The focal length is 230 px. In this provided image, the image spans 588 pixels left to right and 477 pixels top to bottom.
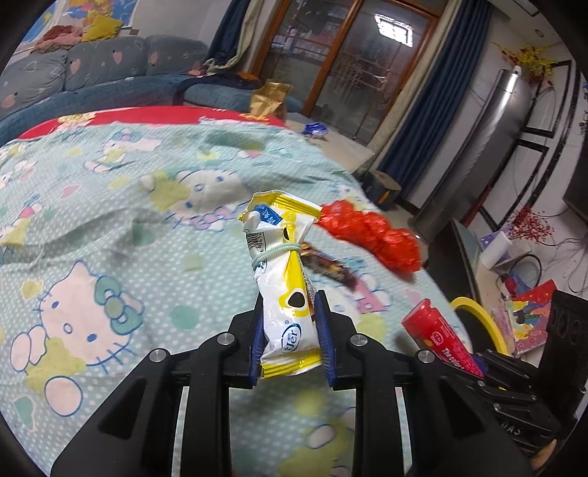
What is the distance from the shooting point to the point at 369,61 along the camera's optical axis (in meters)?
1.707

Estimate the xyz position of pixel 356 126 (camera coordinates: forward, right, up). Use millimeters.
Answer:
(2150, 695, 1246)

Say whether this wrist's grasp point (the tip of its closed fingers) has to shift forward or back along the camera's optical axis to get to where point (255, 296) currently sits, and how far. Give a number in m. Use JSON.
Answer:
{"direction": "forward", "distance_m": 0.042}

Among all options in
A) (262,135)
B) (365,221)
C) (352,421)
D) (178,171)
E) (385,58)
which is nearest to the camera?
(352,421)

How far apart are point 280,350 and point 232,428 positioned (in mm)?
68

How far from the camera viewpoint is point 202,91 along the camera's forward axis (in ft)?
4.734

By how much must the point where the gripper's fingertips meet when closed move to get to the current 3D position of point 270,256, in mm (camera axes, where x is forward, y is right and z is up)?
(-14, -11, 27)

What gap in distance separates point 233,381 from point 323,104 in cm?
266.4

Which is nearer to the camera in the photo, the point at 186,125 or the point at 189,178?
the point at 189,178

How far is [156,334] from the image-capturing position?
0.121 meters

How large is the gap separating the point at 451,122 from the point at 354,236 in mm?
2057

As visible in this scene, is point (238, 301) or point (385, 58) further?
point (385, 58)

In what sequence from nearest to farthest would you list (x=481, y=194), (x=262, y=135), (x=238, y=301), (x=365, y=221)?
(x=238, y=301)
(x=365, y=221)
(x=262, y=135)
(x=481, y=194)

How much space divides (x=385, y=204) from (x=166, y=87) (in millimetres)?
2218

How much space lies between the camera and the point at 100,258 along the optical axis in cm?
12.3

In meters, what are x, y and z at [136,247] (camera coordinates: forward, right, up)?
(0.151, -0.127, -0.005)

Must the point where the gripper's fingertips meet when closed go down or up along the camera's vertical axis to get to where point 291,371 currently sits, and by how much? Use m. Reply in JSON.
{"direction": "down", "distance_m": 0.026}

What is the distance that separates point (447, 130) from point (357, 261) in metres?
2.131

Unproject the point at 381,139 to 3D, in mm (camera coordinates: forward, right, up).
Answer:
(1780, 802, 916)

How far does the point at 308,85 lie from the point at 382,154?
46.59 inches

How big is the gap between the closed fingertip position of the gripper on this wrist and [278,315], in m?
0.034

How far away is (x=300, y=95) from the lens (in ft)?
7.254

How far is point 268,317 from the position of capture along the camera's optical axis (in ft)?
0.317

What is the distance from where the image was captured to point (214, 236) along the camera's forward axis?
0.205 metres

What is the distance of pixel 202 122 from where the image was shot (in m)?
0.410

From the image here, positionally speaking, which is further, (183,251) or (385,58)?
(385,58)

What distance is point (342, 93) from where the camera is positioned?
2.026 metres
